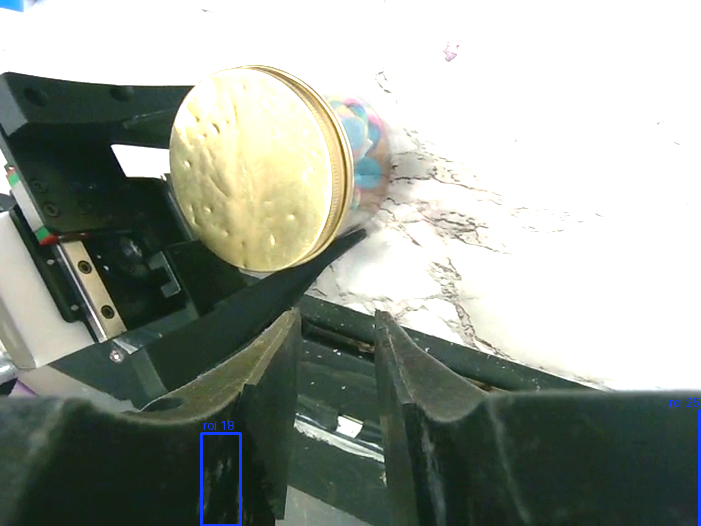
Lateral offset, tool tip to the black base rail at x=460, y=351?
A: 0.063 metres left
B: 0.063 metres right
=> B
